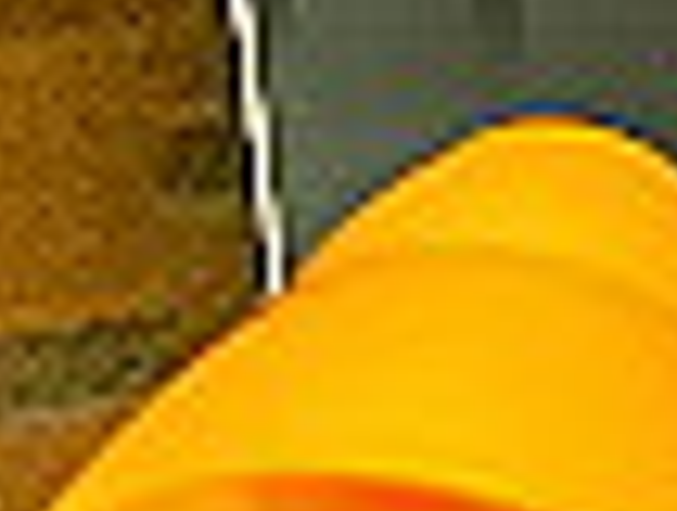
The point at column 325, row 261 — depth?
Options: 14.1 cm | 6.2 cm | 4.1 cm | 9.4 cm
14.1 cm
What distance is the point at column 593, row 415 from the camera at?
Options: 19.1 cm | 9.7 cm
9.7 cm
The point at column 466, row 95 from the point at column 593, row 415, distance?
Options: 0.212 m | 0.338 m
0.338 m
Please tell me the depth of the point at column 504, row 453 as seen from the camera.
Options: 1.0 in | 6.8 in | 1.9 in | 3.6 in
3.6 in
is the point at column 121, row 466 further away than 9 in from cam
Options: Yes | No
No
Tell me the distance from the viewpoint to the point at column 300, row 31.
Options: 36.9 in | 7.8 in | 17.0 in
17.0 in
